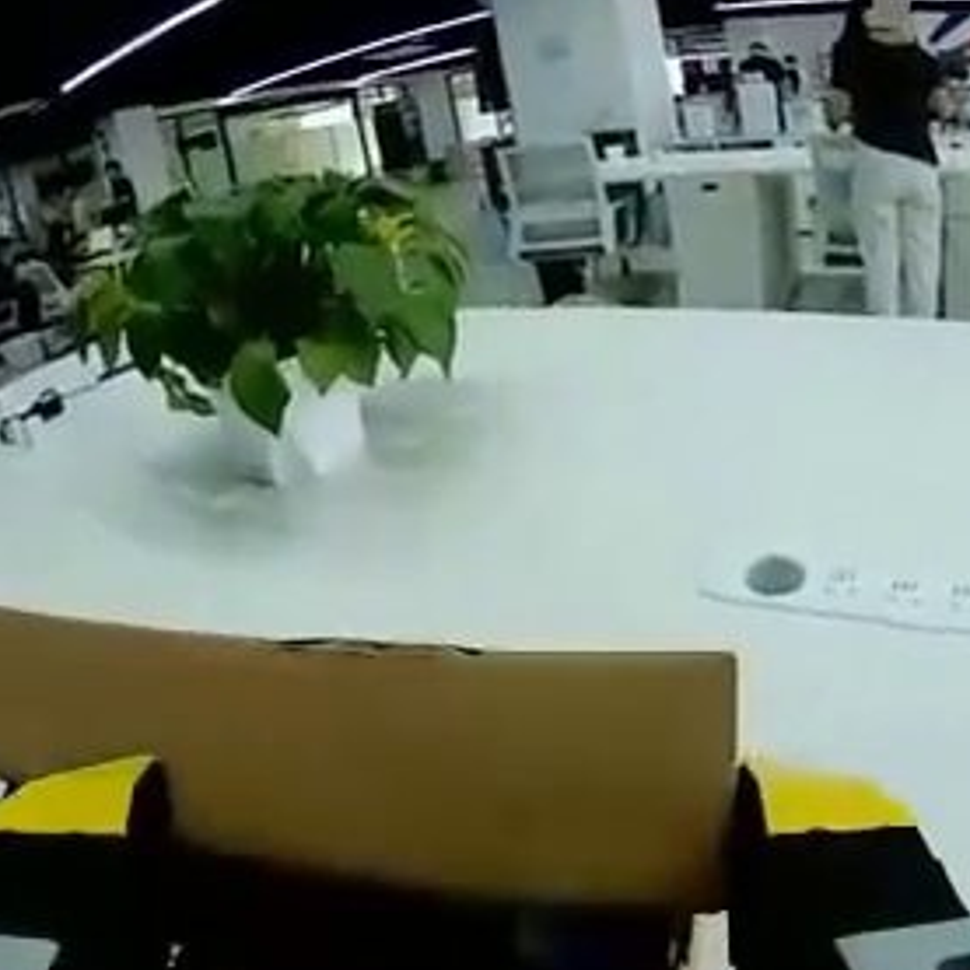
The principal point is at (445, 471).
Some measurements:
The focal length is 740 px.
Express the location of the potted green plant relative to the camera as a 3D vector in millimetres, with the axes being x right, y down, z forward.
(-143, -118, 592)
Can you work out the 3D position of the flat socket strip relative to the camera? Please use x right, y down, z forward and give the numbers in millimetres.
(293, 86, 387)
